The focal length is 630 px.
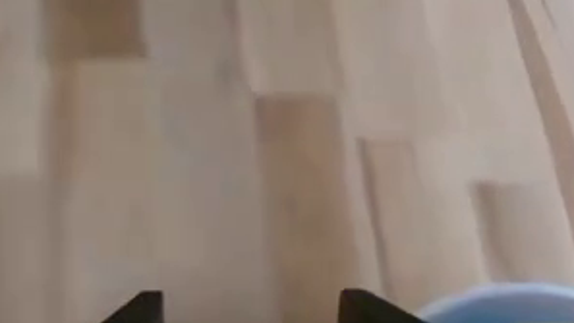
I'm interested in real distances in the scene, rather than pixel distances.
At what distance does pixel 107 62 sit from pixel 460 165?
0.530 ft

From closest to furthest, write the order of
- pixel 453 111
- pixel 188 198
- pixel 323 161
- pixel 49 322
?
pixel 49 322 → pixel 188 198 → pixel 323 161 → pixel 453 111

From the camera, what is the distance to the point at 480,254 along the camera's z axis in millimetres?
276

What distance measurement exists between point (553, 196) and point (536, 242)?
0.025m

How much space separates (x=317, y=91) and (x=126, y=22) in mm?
90

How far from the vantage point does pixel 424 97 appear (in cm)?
30.1

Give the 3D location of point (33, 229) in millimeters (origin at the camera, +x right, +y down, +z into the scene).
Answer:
(-98, 26, 230)

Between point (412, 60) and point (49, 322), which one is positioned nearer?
point (49, 322)

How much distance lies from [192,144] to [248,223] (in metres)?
0.041

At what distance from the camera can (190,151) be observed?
260 millimetres

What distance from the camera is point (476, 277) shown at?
27.1 cm

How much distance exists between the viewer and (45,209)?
234mm

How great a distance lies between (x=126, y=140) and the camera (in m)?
0.255

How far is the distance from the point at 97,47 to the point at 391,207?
0.471ft

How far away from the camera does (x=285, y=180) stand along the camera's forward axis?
0.872 ft

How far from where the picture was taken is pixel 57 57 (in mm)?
261

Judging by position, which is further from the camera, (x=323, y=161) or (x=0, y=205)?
(x=323, y=161)

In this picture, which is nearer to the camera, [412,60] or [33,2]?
[33,2]

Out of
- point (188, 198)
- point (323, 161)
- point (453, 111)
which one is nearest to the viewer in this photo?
point (188, 198)

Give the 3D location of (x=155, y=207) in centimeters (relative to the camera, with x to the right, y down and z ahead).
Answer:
(-5.3, 1.9, 24.6)

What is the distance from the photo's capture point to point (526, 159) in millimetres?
301

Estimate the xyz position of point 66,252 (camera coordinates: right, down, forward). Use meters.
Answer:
(-0.084, 0.035, 0.230)
